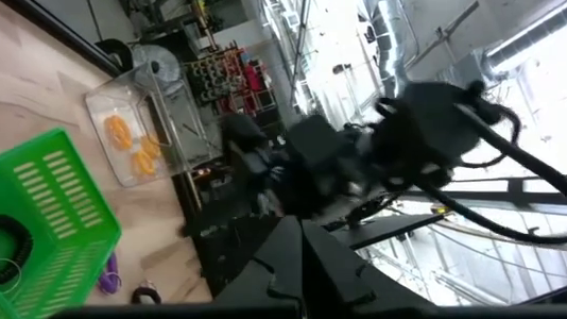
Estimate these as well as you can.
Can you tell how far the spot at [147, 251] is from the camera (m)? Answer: 0.537
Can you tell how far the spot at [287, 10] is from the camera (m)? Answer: 4.206
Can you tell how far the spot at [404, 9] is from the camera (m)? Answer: 3.433
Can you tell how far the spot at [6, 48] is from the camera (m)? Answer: 0.400
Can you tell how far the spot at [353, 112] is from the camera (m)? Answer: 4.256
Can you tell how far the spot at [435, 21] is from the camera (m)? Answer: 3.090
